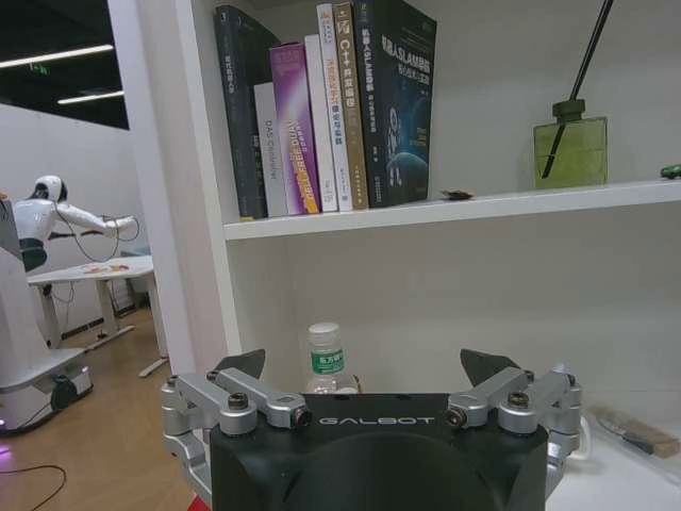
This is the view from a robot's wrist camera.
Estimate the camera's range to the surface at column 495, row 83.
Around 61.5 centimeters
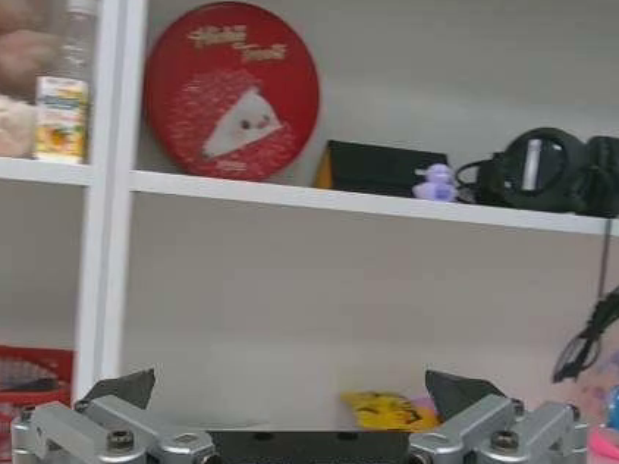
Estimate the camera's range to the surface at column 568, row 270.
Around 90.4 centimeters
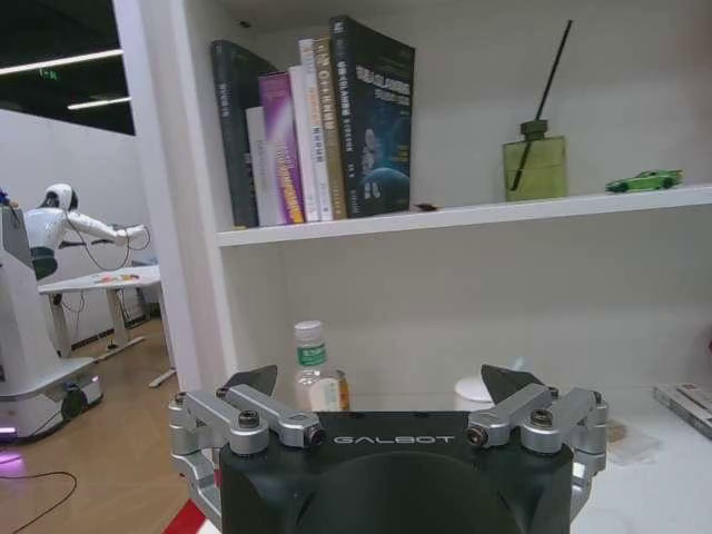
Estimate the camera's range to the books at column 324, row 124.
Around 22.8 centimeters
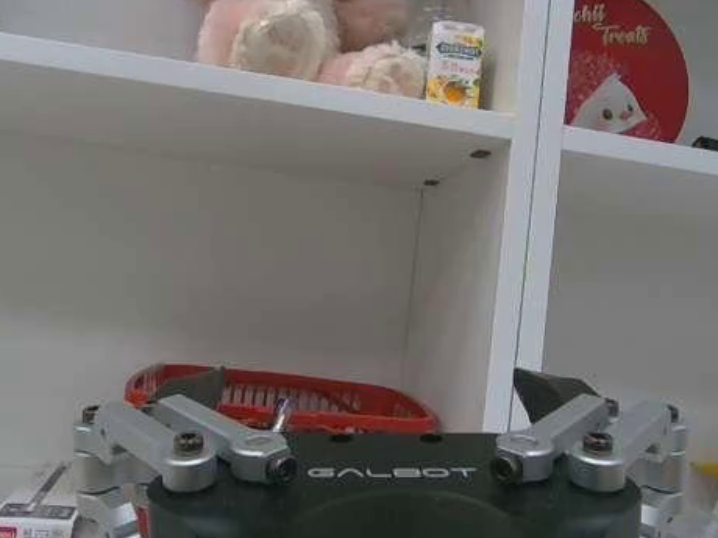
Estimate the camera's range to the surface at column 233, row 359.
Around 60.8 centimeters
